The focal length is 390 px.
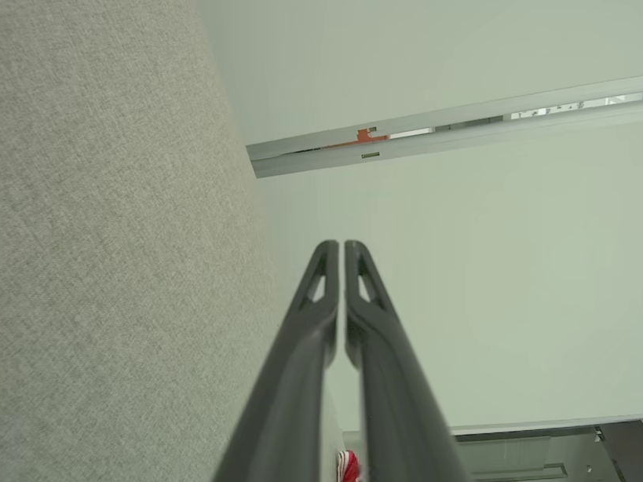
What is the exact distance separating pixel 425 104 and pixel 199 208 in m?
0.531

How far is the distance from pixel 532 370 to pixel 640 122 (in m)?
0.677

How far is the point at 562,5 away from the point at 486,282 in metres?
0.564

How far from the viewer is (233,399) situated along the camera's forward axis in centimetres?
30.7

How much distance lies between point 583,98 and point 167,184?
72.3cm

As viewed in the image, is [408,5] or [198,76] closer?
[198,76]

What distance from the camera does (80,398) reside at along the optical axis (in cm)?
17.9

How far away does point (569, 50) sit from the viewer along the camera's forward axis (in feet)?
2.000

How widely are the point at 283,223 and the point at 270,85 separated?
0.295 meters

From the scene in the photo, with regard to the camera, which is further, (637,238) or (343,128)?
(637,238)

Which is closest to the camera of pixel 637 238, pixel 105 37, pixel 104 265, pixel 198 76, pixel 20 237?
pixel 20 237

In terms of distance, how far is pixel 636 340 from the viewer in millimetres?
946

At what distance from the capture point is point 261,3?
62.2cm

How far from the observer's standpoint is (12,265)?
0.155 m

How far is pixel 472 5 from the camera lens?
1.943ft

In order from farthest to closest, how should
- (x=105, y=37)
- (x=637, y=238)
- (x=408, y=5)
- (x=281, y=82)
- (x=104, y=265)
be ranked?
(x=637, y=238), (x=281, y=82), (x=408, y=5), (x=105, y=37), (x=104, y=265)

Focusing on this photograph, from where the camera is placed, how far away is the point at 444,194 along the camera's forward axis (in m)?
0.780

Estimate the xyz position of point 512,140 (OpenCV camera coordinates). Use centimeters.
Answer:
(36.1, -19.2, 70.7)

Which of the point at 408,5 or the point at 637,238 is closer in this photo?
the point at 408,5

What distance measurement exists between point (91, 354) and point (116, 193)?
86 millimetres

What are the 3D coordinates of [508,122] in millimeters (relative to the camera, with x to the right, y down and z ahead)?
(348, -221, 695)

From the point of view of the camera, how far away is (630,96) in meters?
0.644

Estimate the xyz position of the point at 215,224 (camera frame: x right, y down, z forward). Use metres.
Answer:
(-0.087, -0.014, 0.318)
